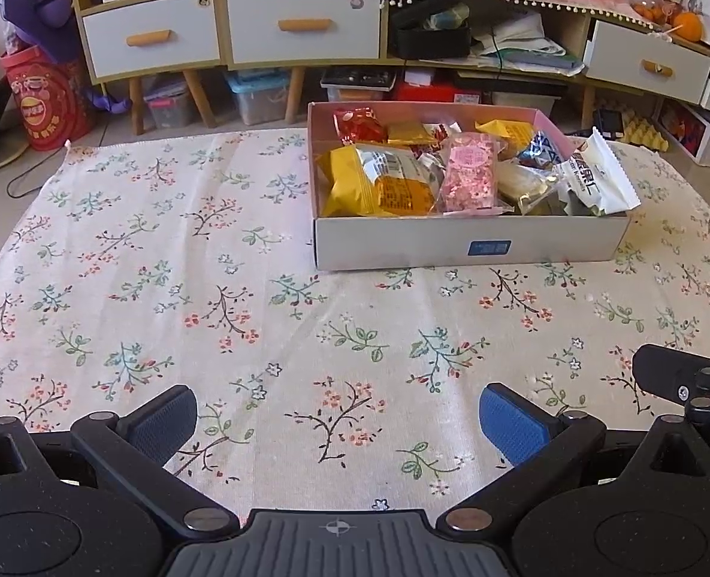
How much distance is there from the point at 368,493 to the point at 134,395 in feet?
0.508

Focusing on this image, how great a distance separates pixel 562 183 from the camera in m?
0.305

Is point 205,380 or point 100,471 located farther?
point 205,380

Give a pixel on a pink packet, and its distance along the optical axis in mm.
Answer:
[470, 165], 302 mm

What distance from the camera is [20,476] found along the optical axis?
5.8cm

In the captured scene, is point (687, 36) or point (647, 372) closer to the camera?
point (647, 372)

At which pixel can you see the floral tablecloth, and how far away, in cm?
(159, 275), 32.4 cm

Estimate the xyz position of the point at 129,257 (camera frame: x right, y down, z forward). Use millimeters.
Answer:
(-187, -25, 337)

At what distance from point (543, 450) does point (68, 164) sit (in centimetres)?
55.8

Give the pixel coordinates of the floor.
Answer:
(80, 158)

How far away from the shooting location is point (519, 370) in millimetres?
266

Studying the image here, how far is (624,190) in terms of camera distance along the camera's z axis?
0.284 metres

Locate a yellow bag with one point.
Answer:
(374, 177)

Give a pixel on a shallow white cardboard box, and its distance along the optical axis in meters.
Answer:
(470, 245), 0.314 meters

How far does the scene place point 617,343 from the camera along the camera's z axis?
11.05 inches

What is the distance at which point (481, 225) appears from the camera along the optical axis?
11.88 inches

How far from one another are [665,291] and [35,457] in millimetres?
416

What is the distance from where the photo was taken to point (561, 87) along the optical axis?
1.083 metres

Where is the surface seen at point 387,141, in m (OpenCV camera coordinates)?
(0.029, -0.131, 0.385)

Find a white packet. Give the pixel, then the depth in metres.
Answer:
(599,177), 0.296 metres

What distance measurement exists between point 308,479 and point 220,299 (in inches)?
5.77

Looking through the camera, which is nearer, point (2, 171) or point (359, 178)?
point (359, 178)

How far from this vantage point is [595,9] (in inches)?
34.42
